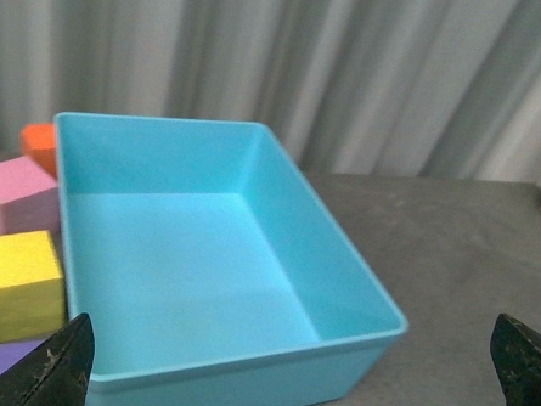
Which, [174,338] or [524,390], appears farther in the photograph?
[174,338]

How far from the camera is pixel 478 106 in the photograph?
2.706ft

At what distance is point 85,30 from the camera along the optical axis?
58.8 centimetres

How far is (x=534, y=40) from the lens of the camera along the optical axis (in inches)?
31.01

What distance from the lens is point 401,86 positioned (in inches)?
29.07

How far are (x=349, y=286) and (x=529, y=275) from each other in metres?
0.419

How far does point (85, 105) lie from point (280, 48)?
27.7cm

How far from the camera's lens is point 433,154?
865 mm

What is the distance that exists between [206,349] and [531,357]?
1.213 feet

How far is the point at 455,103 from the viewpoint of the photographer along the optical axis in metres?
0.776

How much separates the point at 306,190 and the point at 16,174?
0.287 meters

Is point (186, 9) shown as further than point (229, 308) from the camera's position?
Yes

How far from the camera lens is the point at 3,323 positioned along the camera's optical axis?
367 mm

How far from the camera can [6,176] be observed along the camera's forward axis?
0.452 m

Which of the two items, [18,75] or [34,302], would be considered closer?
[34,302]

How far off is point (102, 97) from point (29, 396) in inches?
25.26

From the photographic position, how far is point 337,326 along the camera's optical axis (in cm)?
44.0

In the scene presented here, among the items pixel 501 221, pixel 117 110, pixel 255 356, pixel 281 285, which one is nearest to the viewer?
pixel 255 356

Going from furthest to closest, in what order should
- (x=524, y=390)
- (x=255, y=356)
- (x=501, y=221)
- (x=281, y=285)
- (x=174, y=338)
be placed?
(x=501, y=221)
(x=281, y=285)
(x=174, y=338)
(x=255, y=356)
(x=524, y=390)

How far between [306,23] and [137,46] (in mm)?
230

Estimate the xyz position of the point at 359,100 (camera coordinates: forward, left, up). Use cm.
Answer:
(74.7, -13.4, 15.5)

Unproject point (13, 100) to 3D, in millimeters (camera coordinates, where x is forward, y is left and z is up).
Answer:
(597, 325, 130)

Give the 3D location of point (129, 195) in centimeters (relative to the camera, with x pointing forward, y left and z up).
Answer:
(58.6, 17.3, 1.0)
